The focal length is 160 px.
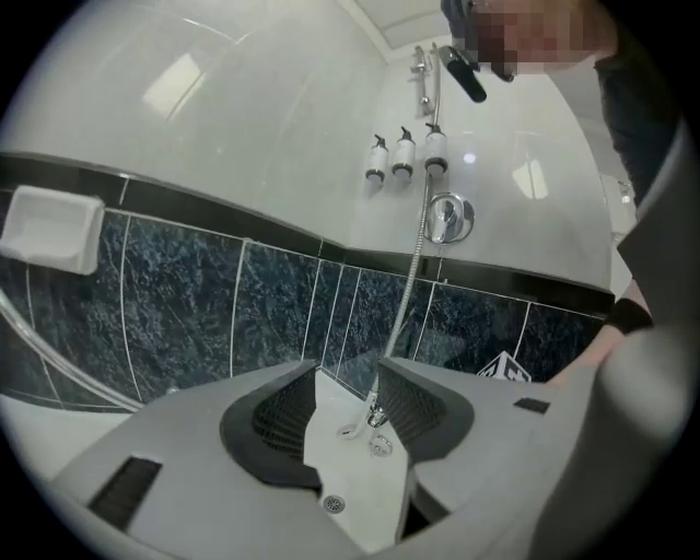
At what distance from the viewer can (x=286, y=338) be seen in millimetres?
447

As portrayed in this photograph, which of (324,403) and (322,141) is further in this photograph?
(324,403)

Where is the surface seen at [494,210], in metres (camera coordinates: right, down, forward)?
(0.358, -0.163, 0.301)

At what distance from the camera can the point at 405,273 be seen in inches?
17.13

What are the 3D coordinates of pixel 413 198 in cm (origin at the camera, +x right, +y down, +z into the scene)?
(19.8, -23.4, 43.6)

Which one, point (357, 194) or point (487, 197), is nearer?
point (487, 197)

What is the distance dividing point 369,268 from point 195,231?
45.0 cm

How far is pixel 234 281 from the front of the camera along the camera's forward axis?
1.036 feet

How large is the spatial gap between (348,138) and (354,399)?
0.89 metres

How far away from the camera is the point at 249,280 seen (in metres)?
0.34

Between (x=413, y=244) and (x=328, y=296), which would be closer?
(x=413, y=244)

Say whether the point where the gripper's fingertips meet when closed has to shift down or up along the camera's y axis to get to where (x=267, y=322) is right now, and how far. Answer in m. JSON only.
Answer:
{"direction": "down", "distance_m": 0.060}

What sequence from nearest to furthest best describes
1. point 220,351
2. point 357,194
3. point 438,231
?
point 220,351 → point 438,231 → point 357,194

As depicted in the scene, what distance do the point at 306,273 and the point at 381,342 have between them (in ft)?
0.96

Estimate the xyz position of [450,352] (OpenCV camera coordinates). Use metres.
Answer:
(0.249, 0.180, 0.339)

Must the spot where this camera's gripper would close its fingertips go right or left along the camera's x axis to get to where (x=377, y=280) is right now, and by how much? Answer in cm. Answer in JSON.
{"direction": "right", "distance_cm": 8.7}

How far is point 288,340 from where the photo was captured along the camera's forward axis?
1.489ft

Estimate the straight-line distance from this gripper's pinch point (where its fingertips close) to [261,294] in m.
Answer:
0.34

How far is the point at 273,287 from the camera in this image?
0.39 metres

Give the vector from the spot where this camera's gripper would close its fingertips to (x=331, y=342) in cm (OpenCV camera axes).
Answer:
(-6.0, 18.2, 46.4)

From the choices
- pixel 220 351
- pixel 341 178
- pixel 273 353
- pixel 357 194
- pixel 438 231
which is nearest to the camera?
pixel 220 351

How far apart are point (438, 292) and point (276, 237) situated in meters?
0.41

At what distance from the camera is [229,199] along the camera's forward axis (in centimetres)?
27.1

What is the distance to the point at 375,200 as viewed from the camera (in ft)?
1.70

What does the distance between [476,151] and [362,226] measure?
422mm

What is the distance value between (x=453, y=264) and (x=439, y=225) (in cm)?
10.3

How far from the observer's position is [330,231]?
0.50 meters
